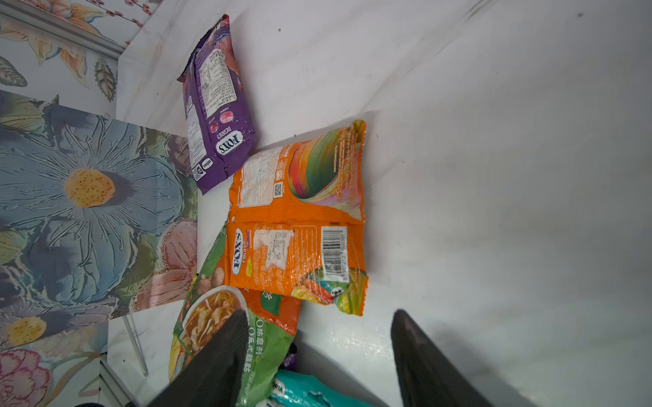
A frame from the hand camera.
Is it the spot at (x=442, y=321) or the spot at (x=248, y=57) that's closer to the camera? The spot at (x=442, y=321).
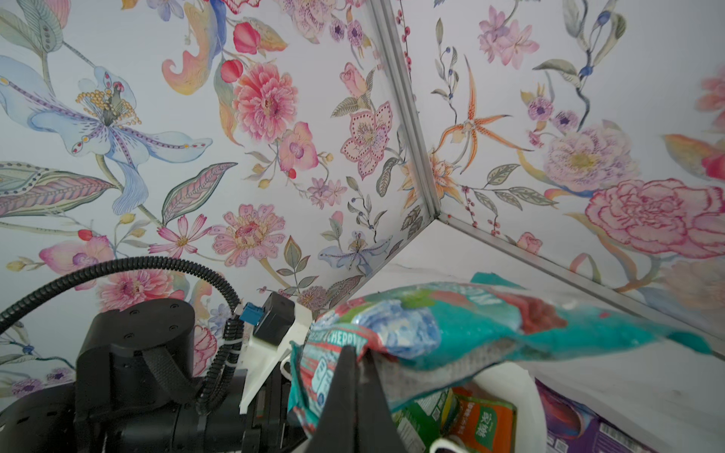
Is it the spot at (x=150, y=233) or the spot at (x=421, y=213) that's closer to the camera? The spot at (x=150, y=233).
